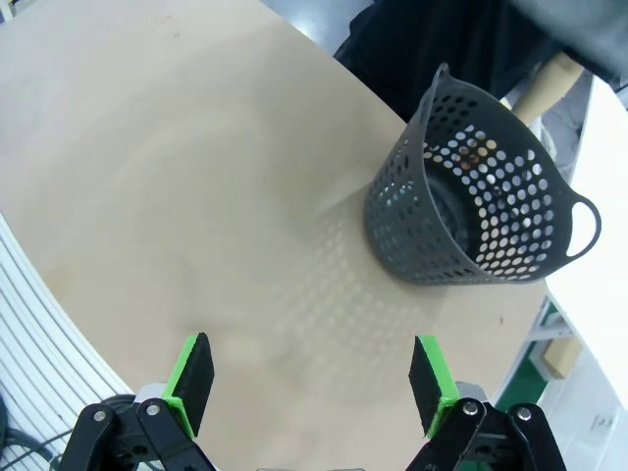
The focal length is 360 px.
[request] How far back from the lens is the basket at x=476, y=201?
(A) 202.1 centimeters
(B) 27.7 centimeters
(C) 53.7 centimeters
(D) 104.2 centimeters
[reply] (C)
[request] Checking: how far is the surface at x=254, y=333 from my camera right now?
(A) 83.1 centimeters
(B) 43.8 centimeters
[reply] (B)
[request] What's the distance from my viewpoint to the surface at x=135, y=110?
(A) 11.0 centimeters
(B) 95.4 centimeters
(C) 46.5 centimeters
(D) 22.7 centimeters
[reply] (C)
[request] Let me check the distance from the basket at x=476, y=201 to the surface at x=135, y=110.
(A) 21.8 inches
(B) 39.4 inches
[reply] (A)
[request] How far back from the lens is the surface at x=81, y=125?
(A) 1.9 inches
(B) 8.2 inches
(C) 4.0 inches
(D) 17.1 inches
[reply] (D)
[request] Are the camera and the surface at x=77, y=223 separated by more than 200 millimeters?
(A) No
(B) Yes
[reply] (B)
